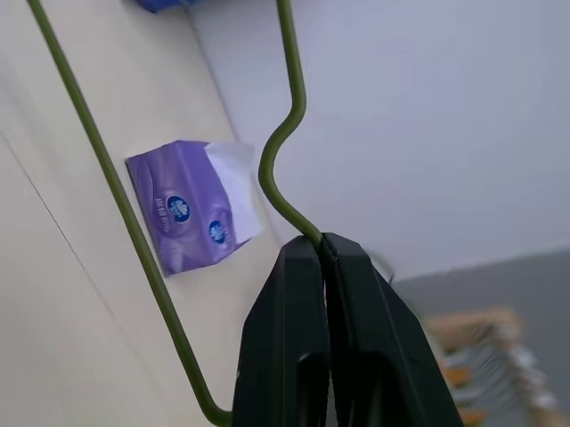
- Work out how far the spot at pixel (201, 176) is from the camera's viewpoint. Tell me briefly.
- Roughly 33.1 cm from the viewpoint.
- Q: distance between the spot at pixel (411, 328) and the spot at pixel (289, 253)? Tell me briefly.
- roughly 3.1 cm
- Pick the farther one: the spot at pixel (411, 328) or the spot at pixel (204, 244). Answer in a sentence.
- I'd go with the spot at pixel (204, 244).
